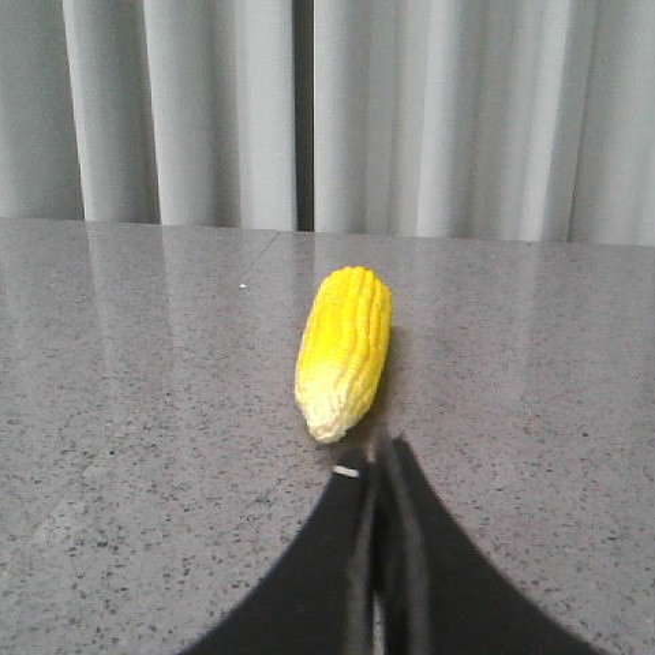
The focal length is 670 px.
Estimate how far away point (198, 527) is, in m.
0.27
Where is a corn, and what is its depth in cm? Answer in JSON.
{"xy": [344, 348], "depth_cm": 33.9}
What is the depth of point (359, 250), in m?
0.68
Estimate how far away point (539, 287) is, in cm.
58.1
